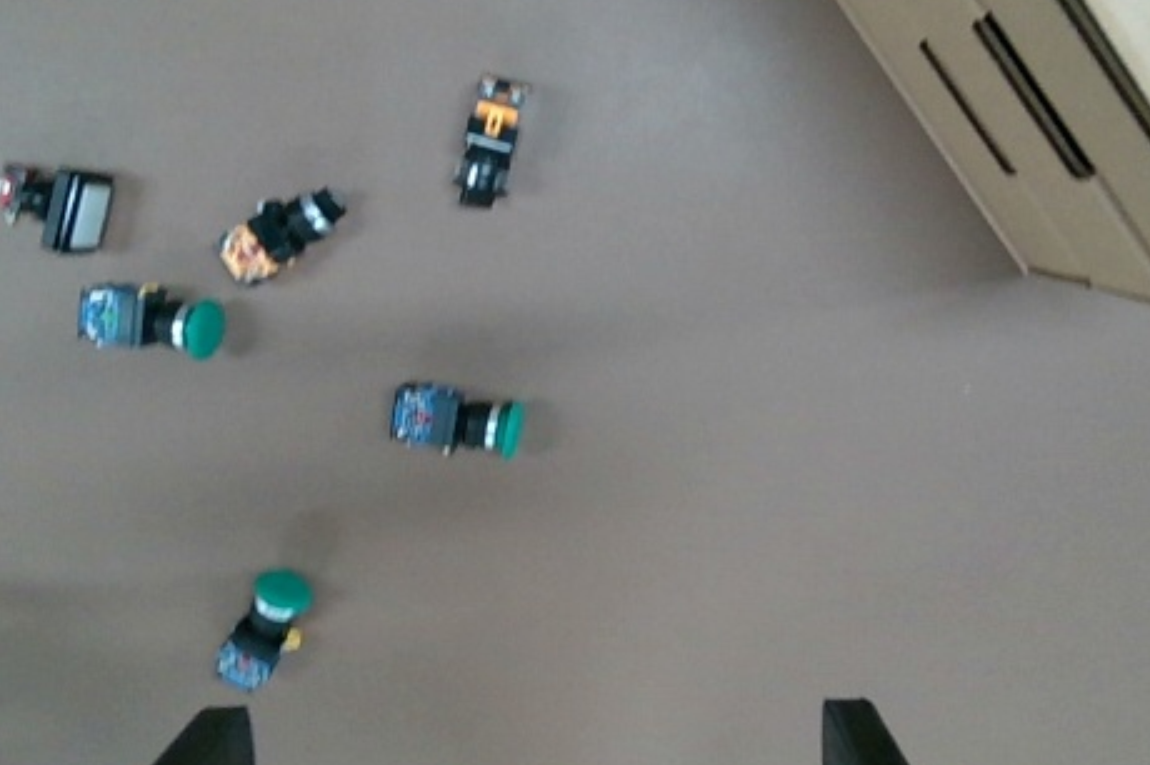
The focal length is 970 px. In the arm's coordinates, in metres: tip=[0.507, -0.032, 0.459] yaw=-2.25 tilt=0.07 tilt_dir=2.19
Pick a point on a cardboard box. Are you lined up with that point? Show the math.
Cardboard box: pixel (1136, 38)
Spot straight below the gripper: (593, 325)
Offset right in the image ≈ 0.201 m
Offset up in the image ≈ 0.140 m
Image right, in the arm's axes = (cos(yaw), sin(yaw)) = (cos(-2.25), sin(-2.25)) = (-0.628, -0.778)
Image up, in the arm's axes = (-sin(yaw), cos(yaw)) = (0.778, -0.628)
Move = offset right · image right + offset up · image up = 0.201 · (-0.628, -0.778) + 0.140 · (0.778, -0.628) = (-0.017, -0.244) m
Goal = tip + move = (0.507, -0.032) + (-0.017, -0.244) = (0.490, -0.276) m
Length of the move = √((-0.017)² + (-0.244)²) = 0.245 m
Lined up (within 0.02 m)? 0.245 ≥ 0.02, so no
